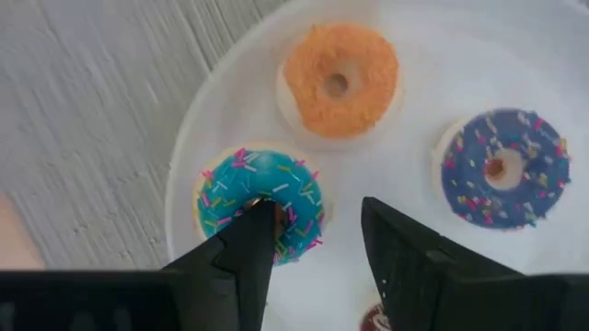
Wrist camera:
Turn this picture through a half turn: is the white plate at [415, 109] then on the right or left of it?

left

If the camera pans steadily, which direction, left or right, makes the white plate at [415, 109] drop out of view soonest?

left

